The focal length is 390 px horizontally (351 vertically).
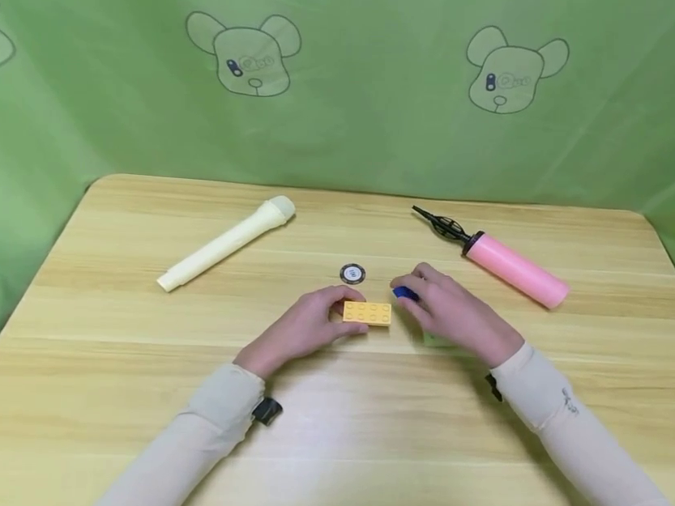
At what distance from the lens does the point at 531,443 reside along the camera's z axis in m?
0.474

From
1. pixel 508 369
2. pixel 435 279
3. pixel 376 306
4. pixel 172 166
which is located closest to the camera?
pixel 508 369

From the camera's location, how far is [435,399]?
504 millimetres

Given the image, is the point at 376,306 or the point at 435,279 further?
the point at 376,306

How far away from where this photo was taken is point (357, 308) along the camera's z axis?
52.9 cm

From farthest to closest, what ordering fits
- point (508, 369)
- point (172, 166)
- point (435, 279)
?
point (172, 166), point (435, 279), point (508, 369)

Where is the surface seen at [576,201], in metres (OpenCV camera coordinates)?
(0.444, -0.105, 0.687)

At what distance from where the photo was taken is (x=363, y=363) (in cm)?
53.3

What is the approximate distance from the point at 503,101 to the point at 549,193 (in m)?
0.260

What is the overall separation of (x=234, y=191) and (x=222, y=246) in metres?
0.137

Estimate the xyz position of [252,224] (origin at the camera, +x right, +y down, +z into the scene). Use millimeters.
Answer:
(-129, -49, 617)

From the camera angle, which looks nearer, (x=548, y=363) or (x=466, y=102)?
(x=548, y=363)

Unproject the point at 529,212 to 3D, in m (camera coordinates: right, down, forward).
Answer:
(0.349, -0.081, 0.678)

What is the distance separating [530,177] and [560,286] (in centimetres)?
21.3

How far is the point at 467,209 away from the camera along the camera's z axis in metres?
0.675

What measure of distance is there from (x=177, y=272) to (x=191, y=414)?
0.775ft

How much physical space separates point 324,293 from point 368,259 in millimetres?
158

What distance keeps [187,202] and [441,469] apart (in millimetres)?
570

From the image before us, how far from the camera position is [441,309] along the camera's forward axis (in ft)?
1.420

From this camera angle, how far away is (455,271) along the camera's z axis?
2.011ft

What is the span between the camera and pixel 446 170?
2.069 feet

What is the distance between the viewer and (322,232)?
0.653 metres
